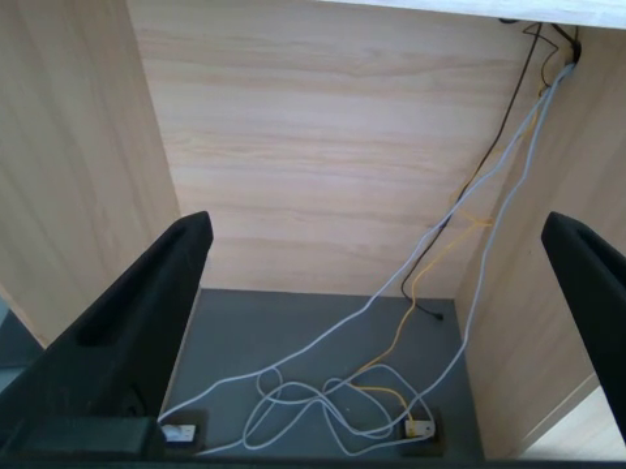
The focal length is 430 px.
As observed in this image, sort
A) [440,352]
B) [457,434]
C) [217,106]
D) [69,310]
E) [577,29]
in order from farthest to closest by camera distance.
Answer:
[440,352]
[457,434]
[217,106]
[577,29]
[69,310]

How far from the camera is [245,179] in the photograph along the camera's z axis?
3.222 feet

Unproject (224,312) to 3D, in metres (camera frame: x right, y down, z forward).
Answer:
(-0.230, 0.210, 1.195)

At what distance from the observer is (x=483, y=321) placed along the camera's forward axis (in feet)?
3.349

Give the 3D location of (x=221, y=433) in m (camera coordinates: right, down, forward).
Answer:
(-0.205, 0.452, 1.010)

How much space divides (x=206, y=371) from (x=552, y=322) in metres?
0.783

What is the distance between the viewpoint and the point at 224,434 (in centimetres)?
101.0

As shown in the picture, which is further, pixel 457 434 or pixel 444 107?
pixel 457 434

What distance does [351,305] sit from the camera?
120.9 centimetres

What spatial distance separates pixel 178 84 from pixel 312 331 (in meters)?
0.669

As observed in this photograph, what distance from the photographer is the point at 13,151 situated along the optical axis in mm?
527

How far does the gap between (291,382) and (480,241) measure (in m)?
0.579

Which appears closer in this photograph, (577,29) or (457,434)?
(577,29)

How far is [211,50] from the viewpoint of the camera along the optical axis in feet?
2.595

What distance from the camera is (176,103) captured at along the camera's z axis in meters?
0.867

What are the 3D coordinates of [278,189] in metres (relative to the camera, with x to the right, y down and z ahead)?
(-0.074, -0.098, 0.997)

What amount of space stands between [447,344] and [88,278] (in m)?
0.858

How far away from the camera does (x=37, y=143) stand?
56.4 centimetres

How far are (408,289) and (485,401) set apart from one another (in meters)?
0.347

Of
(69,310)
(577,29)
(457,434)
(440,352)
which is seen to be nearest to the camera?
(69,310)

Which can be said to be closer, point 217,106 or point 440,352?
point 217,106

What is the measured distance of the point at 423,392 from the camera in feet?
3.467

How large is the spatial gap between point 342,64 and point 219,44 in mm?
214
